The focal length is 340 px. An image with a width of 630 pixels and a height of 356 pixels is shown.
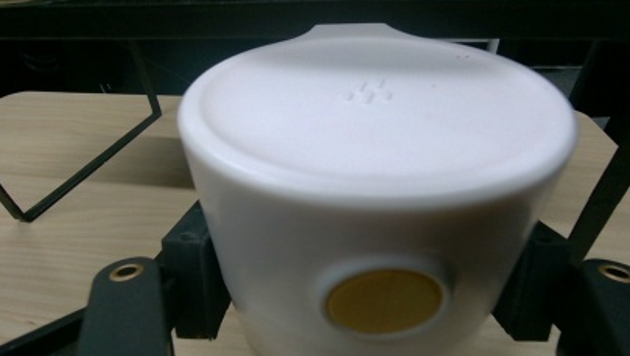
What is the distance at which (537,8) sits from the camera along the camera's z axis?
116 millimetres

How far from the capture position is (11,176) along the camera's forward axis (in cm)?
30.8

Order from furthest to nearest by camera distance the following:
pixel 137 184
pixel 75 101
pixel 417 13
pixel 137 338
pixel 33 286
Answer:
pixel 75 101 > pixel 137 184 > pixel 33 286 > pixel 417 13 > pixel 137 338

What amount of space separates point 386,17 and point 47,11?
147 mm

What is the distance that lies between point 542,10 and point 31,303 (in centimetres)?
28.6

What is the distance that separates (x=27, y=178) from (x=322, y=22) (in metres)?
0.329

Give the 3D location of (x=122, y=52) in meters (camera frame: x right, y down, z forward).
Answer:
(-0.825, -0.539, 1.446)

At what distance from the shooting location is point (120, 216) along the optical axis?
0.843ft

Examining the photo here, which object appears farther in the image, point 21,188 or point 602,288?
point 21,188

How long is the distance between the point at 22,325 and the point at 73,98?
374 mm

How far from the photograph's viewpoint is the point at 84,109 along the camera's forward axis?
42.2 cm

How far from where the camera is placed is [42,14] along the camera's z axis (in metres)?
0.150

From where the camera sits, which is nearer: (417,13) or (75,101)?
(417,13)

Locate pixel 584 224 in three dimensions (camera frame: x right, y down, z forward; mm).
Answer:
(143, 25, 177)

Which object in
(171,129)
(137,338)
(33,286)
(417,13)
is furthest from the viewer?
(171,129)

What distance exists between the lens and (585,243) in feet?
0.595

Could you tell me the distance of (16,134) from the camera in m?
0.379

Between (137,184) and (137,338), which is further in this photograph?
(137,184)

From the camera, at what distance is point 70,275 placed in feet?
0.695

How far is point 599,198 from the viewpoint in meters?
0.168

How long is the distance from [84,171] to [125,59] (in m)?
1.407

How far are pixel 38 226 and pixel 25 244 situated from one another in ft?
0.066

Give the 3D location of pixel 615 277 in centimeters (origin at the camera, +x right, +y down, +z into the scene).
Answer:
(5.6, 1.9, 6.2)
